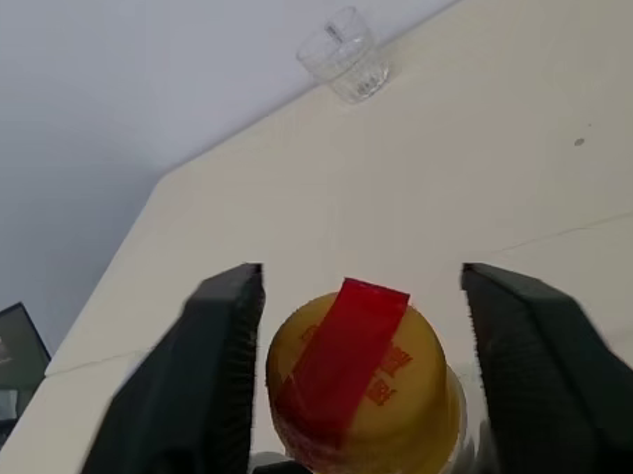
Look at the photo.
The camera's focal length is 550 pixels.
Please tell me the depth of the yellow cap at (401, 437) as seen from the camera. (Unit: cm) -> About 7.6 centimetres.
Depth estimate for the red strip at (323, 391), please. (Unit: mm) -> About 77 millimetres.
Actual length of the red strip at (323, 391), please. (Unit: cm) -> About 2.5 centimetres.
